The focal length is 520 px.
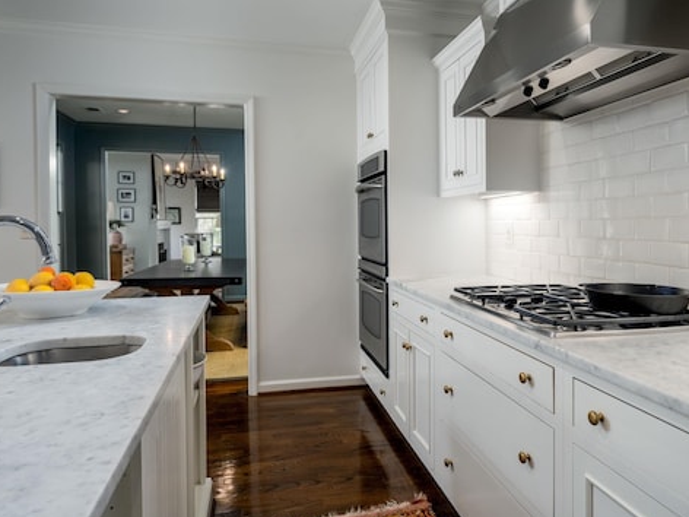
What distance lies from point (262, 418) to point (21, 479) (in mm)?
2734

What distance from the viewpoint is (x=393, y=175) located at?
10.0ft

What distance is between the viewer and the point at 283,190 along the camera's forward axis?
3.74 meters

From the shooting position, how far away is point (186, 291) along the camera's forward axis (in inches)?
216

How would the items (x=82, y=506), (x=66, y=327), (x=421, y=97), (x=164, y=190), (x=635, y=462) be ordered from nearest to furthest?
(x=82, y=506) < (x=635, y=462) < (x=66, y=327) < (x=421, y=97) < (x=164, y=190)

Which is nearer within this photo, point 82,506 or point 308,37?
point 82,506

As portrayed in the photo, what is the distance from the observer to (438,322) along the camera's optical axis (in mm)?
2164

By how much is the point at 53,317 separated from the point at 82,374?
78 centimetres

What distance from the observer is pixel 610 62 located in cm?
153

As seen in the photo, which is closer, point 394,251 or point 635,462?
point 635,462

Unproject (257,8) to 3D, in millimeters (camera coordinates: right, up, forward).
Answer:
(-519, 1509, 3106)

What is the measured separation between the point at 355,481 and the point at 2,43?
345 centimetres

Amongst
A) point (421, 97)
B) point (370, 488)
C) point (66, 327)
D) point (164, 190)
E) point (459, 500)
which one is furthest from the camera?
point (164, 190)

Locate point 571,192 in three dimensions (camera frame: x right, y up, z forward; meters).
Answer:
(1.01, 0.30, 2.24)

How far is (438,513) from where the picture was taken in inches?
84.2

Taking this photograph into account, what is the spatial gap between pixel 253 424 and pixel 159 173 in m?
7.40

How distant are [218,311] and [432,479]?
14.1 ft

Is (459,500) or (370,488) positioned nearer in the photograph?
(459,500)

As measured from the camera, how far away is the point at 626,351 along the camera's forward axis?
1.20 metres

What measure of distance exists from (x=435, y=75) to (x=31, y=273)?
2958mm

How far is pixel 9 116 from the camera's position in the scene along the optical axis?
347 centimetres

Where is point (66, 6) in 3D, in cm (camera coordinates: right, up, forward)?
(-166, 151, 316)

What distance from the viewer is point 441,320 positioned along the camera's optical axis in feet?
6.98
